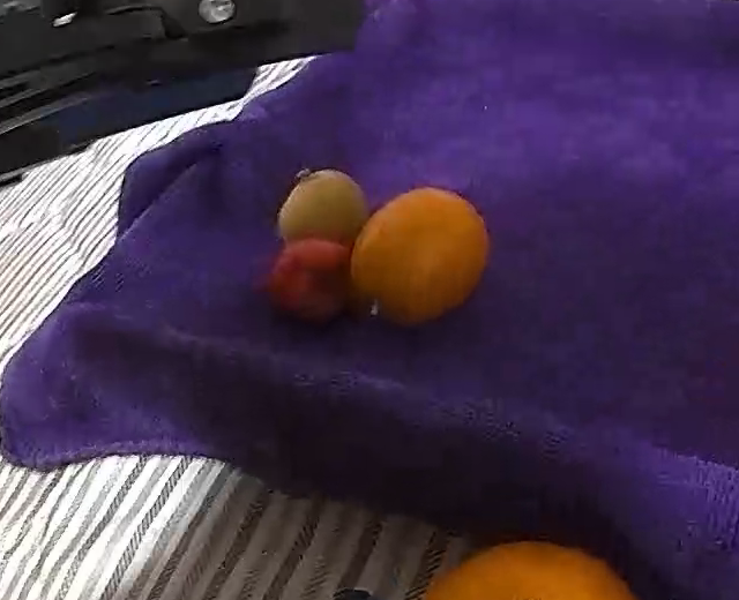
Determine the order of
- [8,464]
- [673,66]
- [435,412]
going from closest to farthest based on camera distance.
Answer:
[435,412] < [8,464] < [673,66]

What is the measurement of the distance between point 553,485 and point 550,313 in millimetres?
72

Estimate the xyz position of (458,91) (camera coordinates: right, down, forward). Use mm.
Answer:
(31, -81, 265)

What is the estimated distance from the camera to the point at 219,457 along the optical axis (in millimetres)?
178

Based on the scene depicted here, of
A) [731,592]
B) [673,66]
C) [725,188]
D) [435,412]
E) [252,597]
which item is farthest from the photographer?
[673,66]

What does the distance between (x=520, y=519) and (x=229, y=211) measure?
0.462ft

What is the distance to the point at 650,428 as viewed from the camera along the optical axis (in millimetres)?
142

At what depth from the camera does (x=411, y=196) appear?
182 millimetres

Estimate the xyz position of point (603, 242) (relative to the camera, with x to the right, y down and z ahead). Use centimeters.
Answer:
(6.4, -1.7, 18.9)

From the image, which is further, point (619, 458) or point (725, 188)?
point (725, 188)

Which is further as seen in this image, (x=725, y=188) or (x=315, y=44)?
(x=725, y=188)

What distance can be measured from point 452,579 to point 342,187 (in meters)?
0.132

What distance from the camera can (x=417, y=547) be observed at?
146 mm

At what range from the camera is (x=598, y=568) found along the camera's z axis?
101 millimetres

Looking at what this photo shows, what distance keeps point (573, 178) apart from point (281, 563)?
0.142 meters

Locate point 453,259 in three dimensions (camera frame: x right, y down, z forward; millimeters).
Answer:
(20, -10, 176)

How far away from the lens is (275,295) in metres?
0.193

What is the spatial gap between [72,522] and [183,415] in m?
0.053

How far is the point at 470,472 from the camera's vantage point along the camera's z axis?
0.121 meters

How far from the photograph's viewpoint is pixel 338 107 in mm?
257

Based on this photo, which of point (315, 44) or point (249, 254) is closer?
point (315, 44)

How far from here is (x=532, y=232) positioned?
20.0 centimetres

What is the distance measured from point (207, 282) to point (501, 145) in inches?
4.26
